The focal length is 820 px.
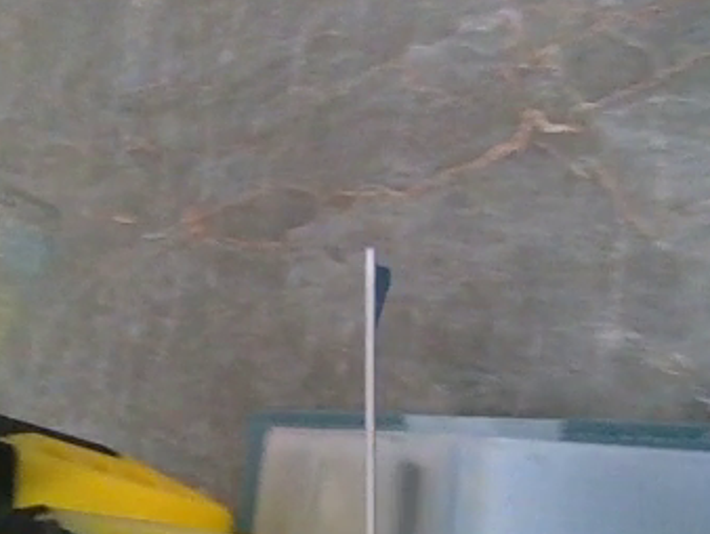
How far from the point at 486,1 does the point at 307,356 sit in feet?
0.328

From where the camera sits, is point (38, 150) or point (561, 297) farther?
point (38, 150)

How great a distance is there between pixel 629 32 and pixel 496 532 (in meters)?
0.109

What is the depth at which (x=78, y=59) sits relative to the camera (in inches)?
13.66

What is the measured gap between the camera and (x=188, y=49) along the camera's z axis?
0.958ft

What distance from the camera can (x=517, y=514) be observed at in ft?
0.547

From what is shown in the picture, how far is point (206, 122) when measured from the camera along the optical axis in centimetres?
27.6

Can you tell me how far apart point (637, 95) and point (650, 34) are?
1.3 centimetres

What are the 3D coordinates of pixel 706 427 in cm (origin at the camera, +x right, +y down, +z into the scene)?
(6.5, 2.9, 14.6)

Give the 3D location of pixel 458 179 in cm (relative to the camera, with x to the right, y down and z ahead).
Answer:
(2.5, -2.0, 19.9)

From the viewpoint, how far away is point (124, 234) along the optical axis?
0.297 metres

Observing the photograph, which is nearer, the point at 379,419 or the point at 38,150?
the point at 379,419

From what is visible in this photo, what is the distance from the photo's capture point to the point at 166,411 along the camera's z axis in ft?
0.851

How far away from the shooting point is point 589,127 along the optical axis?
0.178 metres

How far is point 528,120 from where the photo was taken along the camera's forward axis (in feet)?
0.620

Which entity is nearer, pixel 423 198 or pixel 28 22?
pixel 423 198

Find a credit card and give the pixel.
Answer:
[370, 465]

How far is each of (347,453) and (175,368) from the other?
80mm
